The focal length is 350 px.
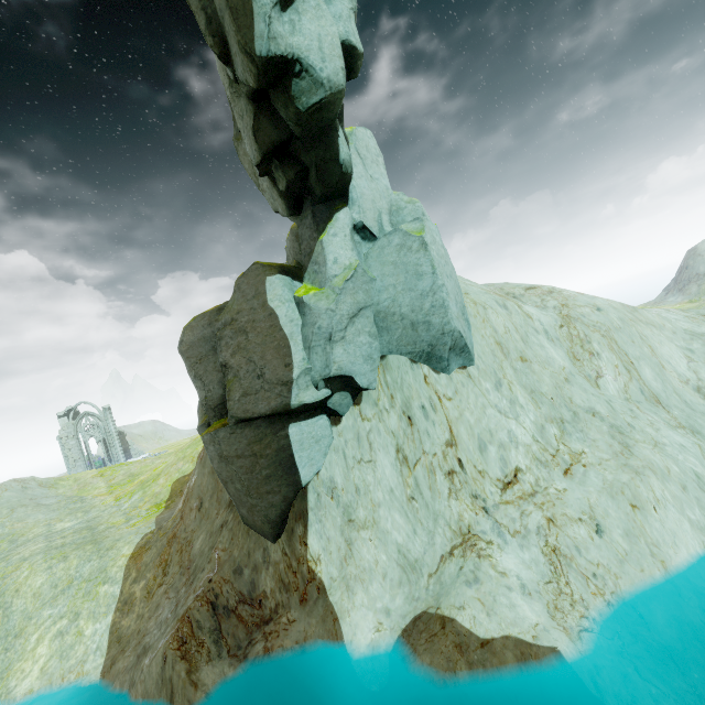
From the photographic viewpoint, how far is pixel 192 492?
744 inches

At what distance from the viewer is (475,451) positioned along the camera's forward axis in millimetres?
13578

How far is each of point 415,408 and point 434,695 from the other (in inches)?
335

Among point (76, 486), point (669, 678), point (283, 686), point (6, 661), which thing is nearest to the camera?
point (669, 678)

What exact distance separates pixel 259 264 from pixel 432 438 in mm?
10306

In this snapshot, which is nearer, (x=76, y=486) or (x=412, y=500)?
(x=412, y=500)

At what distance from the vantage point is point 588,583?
10844mm

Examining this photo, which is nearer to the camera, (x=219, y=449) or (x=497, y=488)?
(x=497, y=488)

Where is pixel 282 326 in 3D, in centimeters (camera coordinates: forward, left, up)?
(1446, 287, 106)

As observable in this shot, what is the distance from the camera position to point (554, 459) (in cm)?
1316

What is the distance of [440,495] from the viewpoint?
13.2m

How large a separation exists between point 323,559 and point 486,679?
6.53 metres

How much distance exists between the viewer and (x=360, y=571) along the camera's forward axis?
517 inches

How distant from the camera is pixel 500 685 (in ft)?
30.7

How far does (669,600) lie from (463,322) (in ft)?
35.1

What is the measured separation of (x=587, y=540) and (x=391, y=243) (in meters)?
12.5

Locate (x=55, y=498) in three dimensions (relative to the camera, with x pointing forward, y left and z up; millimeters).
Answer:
(30797, 25937, -12752)

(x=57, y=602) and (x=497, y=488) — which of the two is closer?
(x=497, y=488)

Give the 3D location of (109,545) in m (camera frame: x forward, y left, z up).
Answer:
(20.08, 13.84, -11.01)

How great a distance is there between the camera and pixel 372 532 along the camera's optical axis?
538 inches

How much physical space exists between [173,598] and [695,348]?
26.4 m

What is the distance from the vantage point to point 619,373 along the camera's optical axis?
15.0 meters

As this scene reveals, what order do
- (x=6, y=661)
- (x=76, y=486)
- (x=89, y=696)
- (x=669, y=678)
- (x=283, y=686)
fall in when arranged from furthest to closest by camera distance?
(x=76, y=486)
(x=6, y=661)
(x=89, y=696)
(x=283, y=686)
(x=669, y=678)
